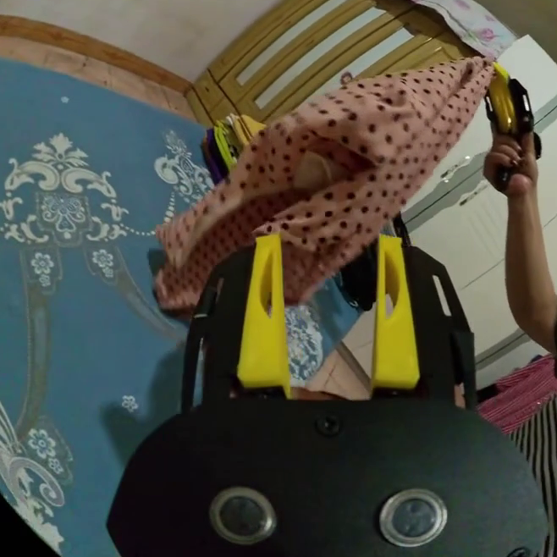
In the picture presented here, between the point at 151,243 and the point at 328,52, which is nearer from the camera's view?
the point at 151,243

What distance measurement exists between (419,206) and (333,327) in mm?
1122

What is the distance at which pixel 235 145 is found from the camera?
0.839 metres

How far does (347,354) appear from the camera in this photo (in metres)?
2.001

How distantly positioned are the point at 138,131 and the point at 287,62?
77.93 inches

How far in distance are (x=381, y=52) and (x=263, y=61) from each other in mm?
1226

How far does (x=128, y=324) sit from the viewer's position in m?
0.418

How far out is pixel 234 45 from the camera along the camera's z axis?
1898 millimetres

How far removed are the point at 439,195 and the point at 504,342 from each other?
4.904ft

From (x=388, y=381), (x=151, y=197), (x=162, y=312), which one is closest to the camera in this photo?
(x=388, y=381)

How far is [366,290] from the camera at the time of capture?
1.145 m

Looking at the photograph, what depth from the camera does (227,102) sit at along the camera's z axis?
6.881ft

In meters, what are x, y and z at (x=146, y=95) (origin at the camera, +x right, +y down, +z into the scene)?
(-1.455, -1.721, 1.765)

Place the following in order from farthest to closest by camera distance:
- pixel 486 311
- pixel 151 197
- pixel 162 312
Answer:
pixel 486 311 > pixel 151 197 > pixel 162 312

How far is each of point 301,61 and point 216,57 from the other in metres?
1.204

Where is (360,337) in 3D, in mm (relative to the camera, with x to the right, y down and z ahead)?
(666, 510, 1894)

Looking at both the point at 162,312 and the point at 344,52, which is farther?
the point at 344,52

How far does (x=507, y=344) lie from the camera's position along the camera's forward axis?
1432 millimetres

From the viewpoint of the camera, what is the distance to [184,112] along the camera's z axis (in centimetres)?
216.2

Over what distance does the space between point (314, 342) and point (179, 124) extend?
1059 mm

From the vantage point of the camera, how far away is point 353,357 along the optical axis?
199.0 cm

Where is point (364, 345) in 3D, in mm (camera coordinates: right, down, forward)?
(706, 591, 1900)

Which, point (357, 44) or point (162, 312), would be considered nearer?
point (162, 312)
